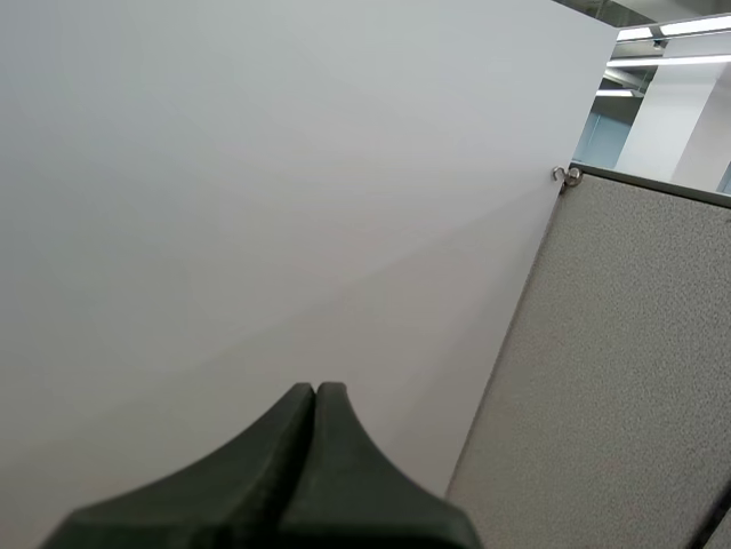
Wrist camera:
What's the distance from my viewpoint to the spot at <177, 411>? Answer: 19.1 inches
Give the 3D distance separating the spot at <266, 390> and the spot at <540, 329>. Answer: 13.0 inches
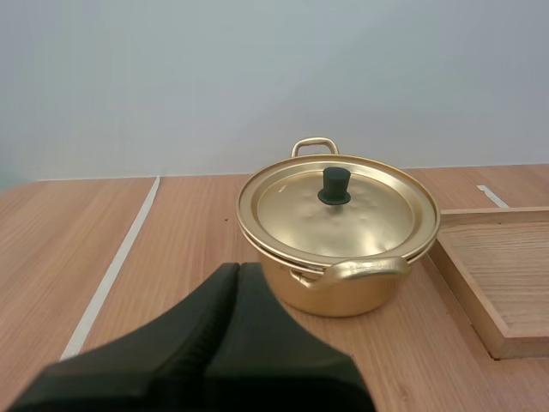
What's the distance from my viewpoint to the spot at <431, 275>? Answer: 12.4 inches
Give the 3D distance separating the spot at <149, 115> and the spot at <509, 384>. Answer: 18.3 inches
